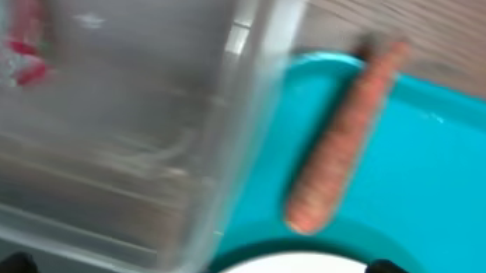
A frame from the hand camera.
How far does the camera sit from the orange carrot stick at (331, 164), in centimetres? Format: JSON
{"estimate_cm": 25.6}
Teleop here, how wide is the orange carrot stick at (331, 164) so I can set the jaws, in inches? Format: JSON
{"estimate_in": 0.8}
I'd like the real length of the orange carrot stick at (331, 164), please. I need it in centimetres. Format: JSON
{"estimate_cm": 10.9}
